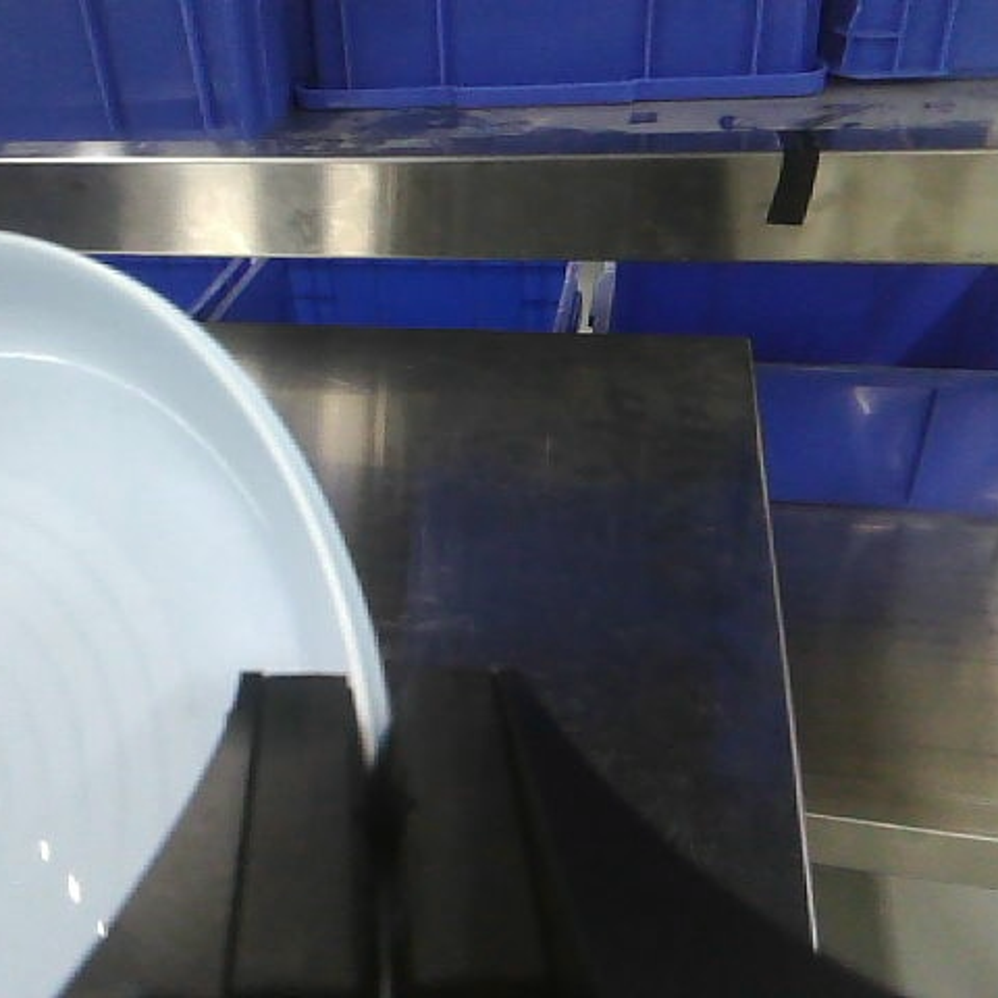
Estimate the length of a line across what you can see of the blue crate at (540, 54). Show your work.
Actual span ≈ 32.8 cm
Edge pixels: (317, 54), (816, 54)
Apparent span = 816 − 317 = 499 px
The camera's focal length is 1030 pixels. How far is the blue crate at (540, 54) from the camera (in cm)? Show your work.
Depth = focal length × actual span / apparent span = 1030 × 32.8 / 499 = 67.7 cm
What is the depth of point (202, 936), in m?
0.076
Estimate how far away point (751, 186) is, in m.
0.557
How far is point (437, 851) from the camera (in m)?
0.085
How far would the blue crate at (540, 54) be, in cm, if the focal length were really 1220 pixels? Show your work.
Depth = focal length × actual span / apparent span = 1220 × 32.8 / 499 = 80.2 cm
